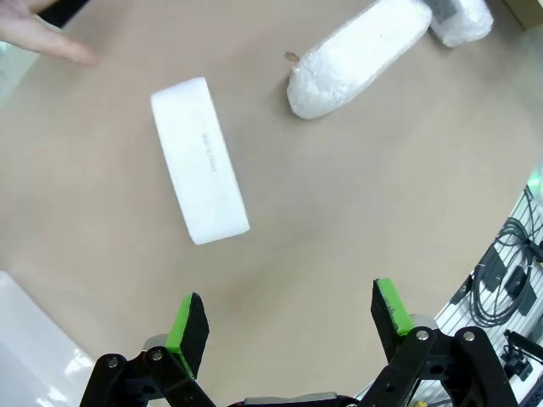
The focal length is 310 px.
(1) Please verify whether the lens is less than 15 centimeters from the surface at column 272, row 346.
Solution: no
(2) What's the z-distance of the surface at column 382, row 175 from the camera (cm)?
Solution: It's about 32.2 centimeters away.
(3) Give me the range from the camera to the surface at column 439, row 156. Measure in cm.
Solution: I'd say 32.8 centimeters.
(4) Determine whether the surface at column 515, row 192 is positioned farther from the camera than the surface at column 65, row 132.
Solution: yes
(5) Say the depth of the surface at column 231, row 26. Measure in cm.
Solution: Approximately 28.9 centimeters.
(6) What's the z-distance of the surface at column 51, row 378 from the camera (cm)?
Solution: I'd say 30.2 centimeters.
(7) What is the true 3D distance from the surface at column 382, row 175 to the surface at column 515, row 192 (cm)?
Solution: ~23.9 centimeters
